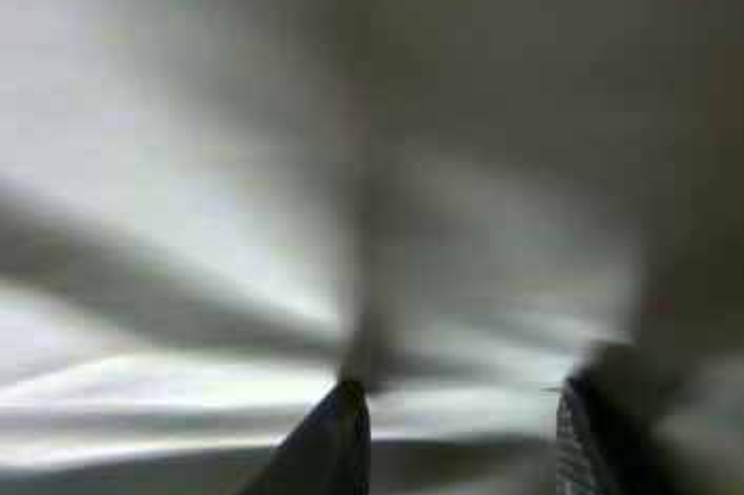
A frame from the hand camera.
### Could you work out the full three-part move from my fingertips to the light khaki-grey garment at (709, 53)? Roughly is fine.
Right by 0.02 metres / up by 0.06 metres / back by 0.01 metres.

